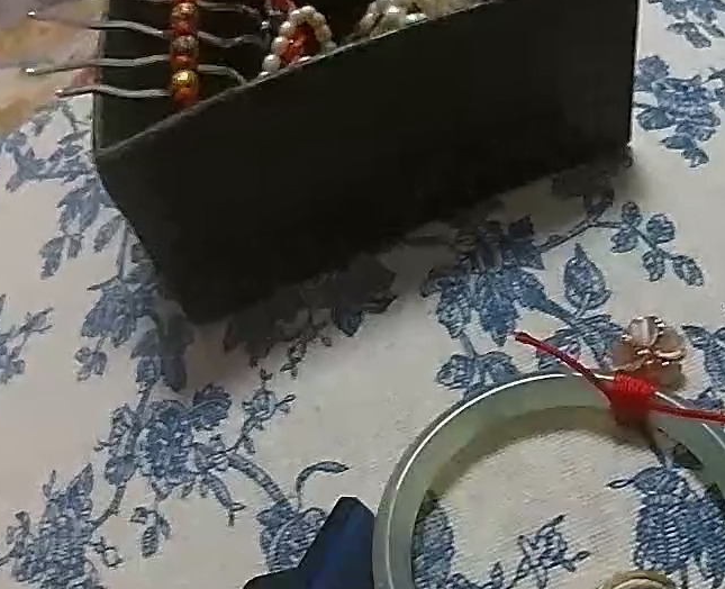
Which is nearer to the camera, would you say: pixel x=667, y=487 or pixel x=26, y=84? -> pixel x=667, y=487
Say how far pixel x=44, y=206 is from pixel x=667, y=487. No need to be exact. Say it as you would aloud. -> nine inches
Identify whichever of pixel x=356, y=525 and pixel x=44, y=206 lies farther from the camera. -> pixel x=44, y=206
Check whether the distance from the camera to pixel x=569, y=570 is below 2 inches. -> no
